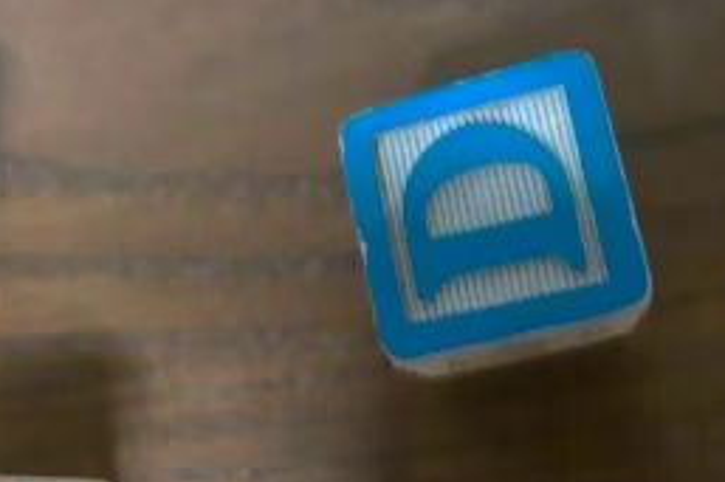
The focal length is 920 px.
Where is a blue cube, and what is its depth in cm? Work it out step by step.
Location: (492, 193)
Endpoints: (366, 252), (627, 184)
Size in the image = sqrt((627 - 366)**2 + (252 - 184)**2) = 270 px
Physical size ~ 3.0 cm
Distance = focal length * physical size / size in the image = 920 * 3.0 / 270 = 10.2 cm
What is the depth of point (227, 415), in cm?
14.0
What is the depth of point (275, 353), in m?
0.139
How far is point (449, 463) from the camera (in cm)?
13.1
